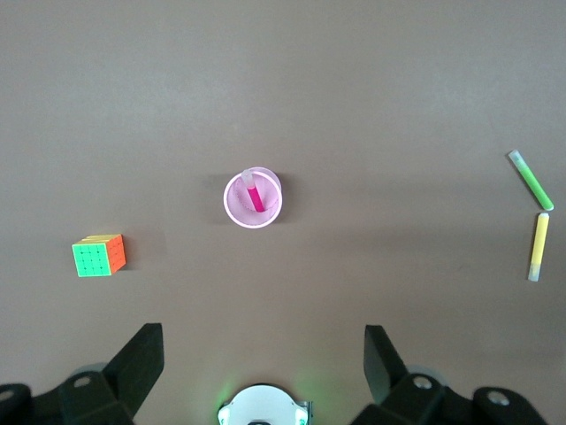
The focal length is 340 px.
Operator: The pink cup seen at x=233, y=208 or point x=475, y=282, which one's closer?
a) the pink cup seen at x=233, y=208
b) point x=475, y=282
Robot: a
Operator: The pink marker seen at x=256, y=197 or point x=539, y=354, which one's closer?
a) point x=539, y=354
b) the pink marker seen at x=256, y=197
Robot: b
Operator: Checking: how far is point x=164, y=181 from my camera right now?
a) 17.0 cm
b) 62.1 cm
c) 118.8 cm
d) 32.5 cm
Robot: b
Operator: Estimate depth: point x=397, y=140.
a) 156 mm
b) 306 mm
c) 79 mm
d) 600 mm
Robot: d
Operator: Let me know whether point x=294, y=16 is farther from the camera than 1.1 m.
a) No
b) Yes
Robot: a
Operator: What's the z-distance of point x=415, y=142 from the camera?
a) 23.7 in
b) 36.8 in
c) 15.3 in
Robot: a
